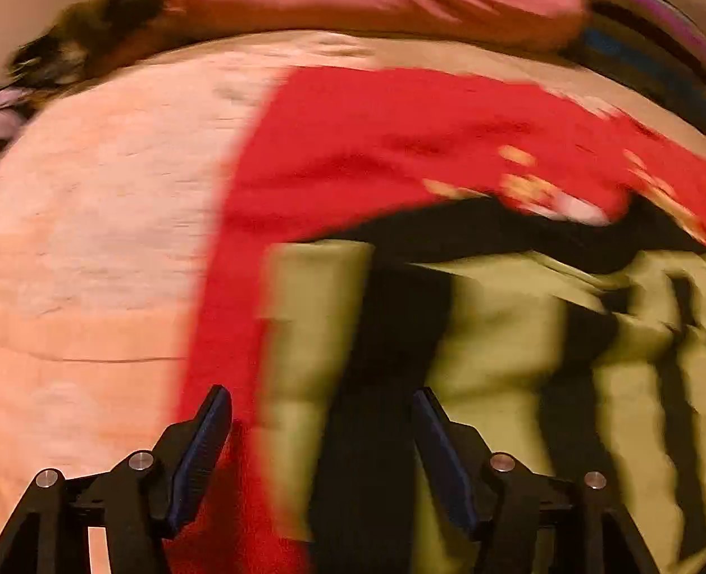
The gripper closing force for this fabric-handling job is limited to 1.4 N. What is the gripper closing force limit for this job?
The gripper closing force limit is 1.4 N.
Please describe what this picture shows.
A two-fingered gripper is positioned above a black and yellow-green striped fabric item lying on red fabric, on a peach-coloured surface with more fabrics behind.
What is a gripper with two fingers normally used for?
Grasping and holding objects.
Please tell me whether the striped garment near (502, 387) or the peach bedspread near (60, 274) is farther from the camera.
peach bedspread
